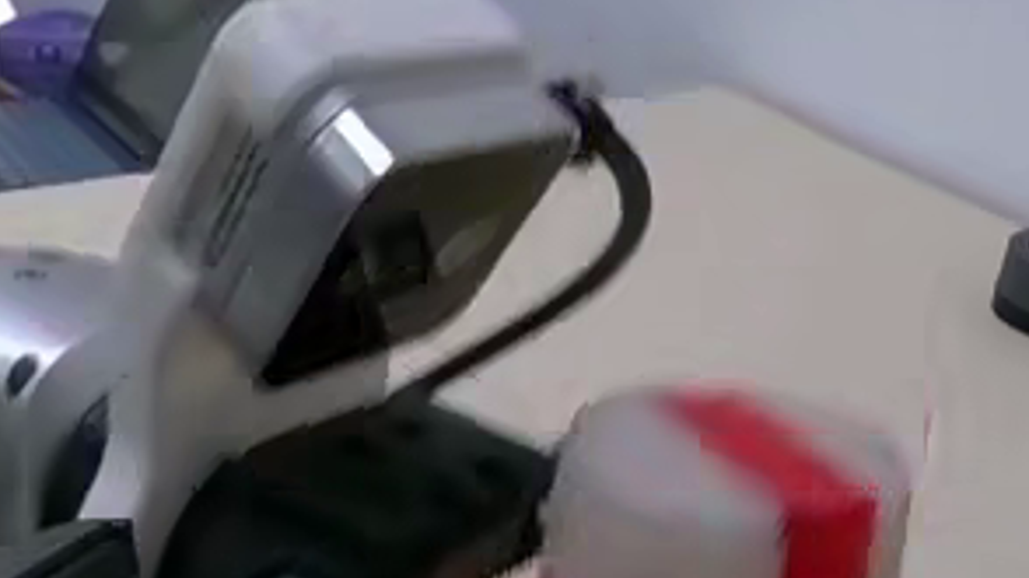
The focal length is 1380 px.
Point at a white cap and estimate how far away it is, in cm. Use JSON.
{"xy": [722, 520], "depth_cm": 14.0}
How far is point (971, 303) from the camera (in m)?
0.672
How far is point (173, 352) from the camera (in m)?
0.183
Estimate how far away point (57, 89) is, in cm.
107.0
